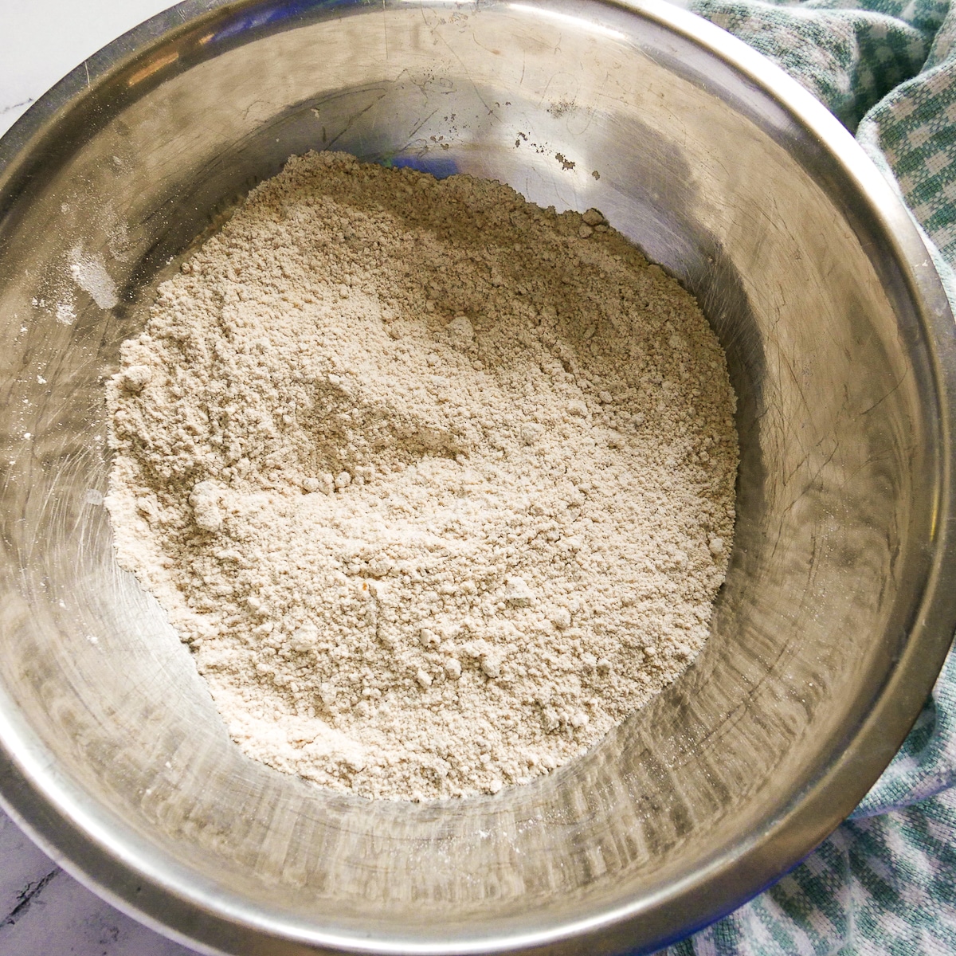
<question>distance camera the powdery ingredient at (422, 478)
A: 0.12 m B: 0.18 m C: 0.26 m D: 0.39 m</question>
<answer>C</answer>
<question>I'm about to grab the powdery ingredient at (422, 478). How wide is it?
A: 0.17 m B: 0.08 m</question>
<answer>A</answer>
